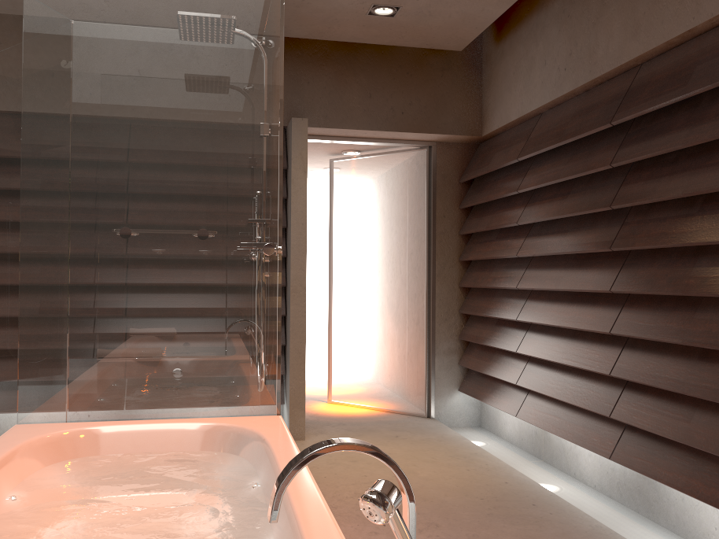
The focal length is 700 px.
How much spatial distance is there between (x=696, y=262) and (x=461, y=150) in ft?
8.55

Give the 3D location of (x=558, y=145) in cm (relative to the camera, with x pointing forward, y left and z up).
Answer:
(364, -104, 65)

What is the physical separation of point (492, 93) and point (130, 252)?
3.02 meters

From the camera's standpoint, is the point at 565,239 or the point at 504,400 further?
the point at 504,400

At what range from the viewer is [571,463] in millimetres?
3817

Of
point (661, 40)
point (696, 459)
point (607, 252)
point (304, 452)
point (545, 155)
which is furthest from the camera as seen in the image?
point (545, 155)

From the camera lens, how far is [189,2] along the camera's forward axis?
2524 millimetres

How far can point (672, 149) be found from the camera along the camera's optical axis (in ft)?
8.99

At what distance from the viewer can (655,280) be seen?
2.87 metres

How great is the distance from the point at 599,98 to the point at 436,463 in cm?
208

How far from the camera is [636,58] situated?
3.12 meters

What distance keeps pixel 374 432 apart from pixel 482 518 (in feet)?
5.54

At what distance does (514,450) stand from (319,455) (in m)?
3.62

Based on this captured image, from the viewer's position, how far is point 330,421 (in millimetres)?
4904

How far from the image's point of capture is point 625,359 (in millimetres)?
3096

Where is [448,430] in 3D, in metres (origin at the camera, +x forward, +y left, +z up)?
(4.65, -0.60, -1.07)

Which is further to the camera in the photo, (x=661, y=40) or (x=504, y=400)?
(x=504, y=400)

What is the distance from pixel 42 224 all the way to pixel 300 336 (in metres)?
2.12

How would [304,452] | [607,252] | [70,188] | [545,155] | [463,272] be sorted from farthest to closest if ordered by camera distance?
1. [463,272]
2. [545,155]
3. [607,252]
4. [70,188]
5. [304,452]

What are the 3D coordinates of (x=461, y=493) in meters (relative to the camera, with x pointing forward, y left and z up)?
(3.27, -0.48, -1.05)

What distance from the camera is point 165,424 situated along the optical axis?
2.40m

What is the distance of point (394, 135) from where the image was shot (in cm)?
485
